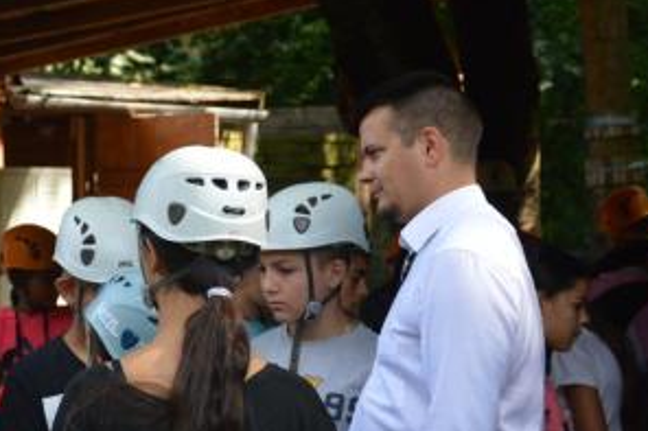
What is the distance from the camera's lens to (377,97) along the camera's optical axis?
517 cm

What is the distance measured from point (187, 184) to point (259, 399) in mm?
544

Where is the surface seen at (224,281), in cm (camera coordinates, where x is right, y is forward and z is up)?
(-22, 459, -14)

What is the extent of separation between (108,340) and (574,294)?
6.40 ft

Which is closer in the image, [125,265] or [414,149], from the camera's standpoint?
[414,149]

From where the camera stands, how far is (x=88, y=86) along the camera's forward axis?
55.1ft

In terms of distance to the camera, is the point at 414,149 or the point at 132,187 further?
the point at 132,187

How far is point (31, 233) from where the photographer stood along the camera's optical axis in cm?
862

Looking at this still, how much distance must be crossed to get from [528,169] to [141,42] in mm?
6634

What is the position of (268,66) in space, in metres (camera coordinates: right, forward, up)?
(-0.63, 23.82, 1.69)

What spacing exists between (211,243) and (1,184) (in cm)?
975

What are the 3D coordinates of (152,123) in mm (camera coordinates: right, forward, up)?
(-1348, 16402, 723)

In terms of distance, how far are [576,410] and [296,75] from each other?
652 inches

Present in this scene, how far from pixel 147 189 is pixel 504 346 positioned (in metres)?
0.90

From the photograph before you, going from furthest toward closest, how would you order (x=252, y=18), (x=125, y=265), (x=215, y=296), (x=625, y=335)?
(x=252, y=18) → (x=625, y=335) → (x=125, y=265) → (x=215, y=296)

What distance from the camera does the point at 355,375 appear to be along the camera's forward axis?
6053 mm

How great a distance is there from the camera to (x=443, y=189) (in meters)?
5.09

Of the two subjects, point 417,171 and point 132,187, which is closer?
point 417,171

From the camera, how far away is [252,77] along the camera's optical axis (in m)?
23.9

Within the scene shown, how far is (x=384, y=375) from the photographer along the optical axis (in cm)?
503

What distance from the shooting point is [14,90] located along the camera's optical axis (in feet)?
51.2

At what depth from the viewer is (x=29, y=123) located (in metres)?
16.8

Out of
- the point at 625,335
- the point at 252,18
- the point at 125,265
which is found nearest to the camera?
the point at 125,265
